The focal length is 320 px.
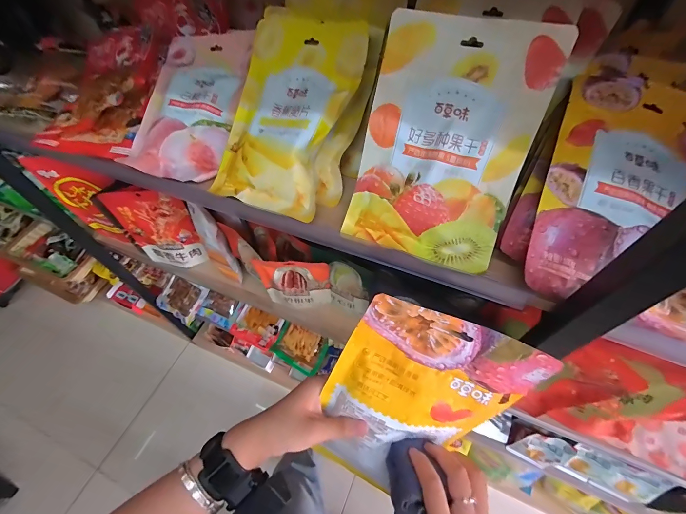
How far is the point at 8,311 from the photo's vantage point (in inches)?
63.07

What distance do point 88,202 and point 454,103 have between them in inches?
31.14

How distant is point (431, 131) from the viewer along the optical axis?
0.347 m

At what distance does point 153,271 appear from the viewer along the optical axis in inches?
45.87

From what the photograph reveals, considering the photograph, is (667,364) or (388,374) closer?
(388,374)

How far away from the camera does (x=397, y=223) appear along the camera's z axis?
0.367 meters

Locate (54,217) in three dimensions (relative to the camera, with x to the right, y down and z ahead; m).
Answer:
(-0.787, -0.109, 0.862)

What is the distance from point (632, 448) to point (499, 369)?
47.2 cm

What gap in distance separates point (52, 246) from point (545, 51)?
158.6 centimetres

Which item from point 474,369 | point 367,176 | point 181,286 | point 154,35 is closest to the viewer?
point 474,369

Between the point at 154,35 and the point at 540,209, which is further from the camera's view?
the point at 154,35

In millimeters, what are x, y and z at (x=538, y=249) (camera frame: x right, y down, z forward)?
(191, -7, 319)

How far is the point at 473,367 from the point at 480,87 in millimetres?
276

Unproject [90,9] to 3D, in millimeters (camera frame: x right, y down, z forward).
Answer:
(-562, -549, 704)

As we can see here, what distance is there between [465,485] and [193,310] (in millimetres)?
953

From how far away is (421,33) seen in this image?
32.7 cm

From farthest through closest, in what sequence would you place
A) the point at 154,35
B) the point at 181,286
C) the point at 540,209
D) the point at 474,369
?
the point at 181,286, the point at 154,35, the point at 540,209, the point at 474,369

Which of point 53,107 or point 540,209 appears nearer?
point 540,209

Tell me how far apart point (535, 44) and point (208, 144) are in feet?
1.306

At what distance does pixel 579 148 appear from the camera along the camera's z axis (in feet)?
1.099

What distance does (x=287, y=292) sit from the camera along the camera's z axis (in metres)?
0.651

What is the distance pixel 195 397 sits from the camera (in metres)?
1.421
